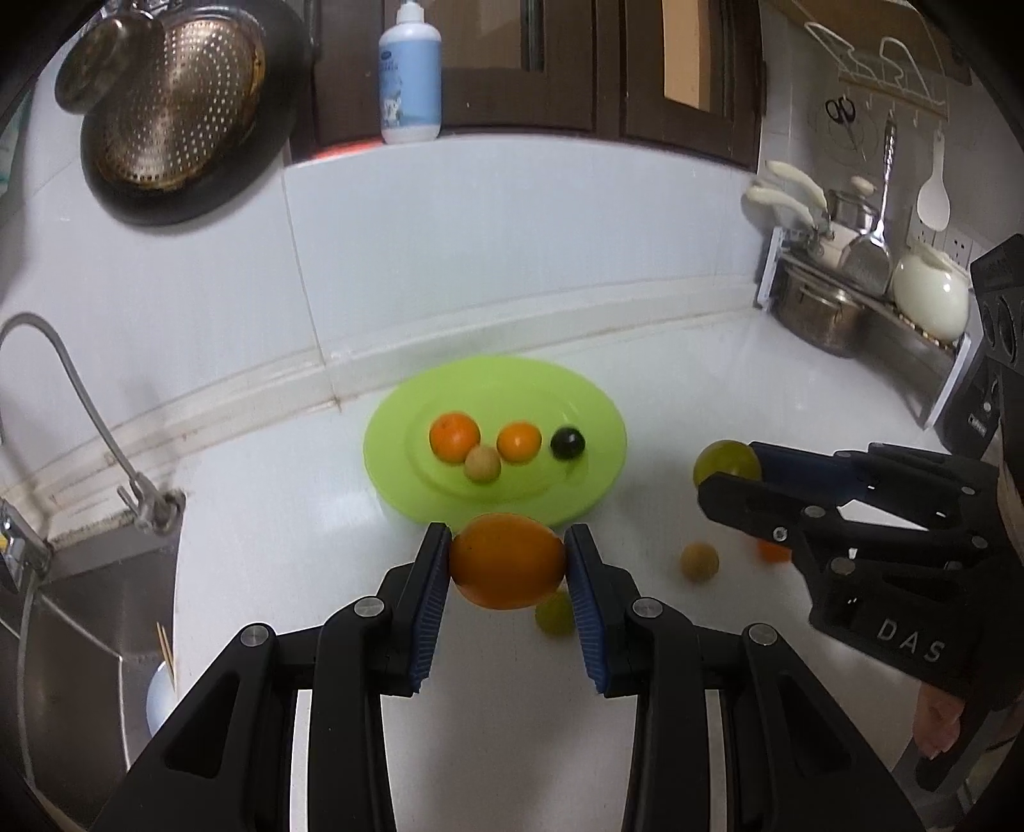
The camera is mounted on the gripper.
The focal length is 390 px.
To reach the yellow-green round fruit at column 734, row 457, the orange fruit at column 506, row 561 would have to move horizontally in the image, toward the right.
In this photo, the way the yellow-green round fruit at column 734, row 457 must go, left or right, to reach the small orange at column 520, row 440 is left.
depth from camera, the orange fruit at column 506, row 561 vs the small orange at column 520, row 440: closer
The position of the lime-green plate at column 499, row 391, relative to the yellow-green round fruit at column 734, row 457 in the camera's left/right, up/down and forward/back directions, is 0.09 m left, 0.05 m up and 0.26 m forward.
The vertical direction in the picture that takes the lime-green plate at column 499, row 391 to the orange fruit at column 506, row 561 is down.
